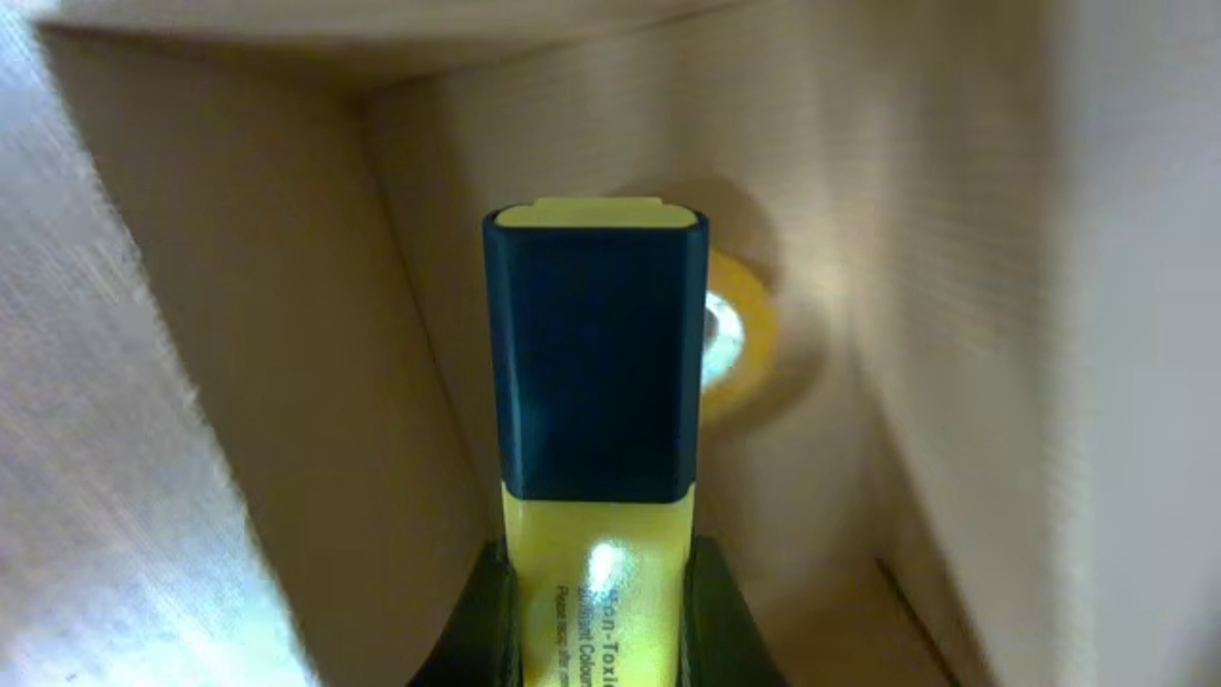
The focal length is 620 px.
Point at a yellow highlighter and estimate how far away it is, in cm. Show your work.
Location: (596, 260)
Edges: (500, 442), (695, 442)
Apparent size = 695 - 500 = 195 px
Real size ≈ 2.2 cm
Depth = focal length * real size / apparent size = 620 * 2.2 / 195 = 7.0 cm
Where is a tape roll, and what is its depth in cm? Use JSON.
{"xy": [739, 306], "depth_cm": 17.7}
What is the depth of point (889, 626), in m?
0.187
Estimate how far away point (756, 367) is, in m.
0.184
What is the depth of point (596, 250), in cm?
6.4
